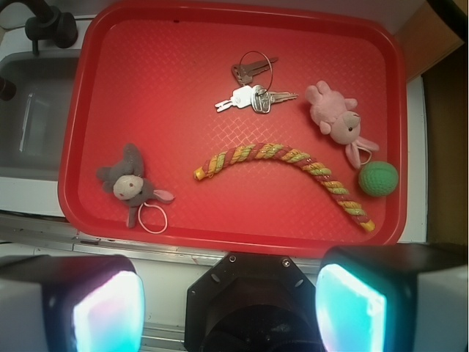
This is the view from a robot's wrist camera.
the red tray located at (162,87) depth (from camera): 0.30 m
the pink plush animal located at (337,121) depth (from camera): 0.27 m
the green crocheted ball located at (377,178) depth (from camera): 0.26 m
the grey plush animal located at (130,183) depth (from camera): 0.26 m
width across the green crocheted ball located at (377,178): 0.04 m
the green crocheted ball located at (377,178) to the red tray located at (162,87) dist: 0.27 m
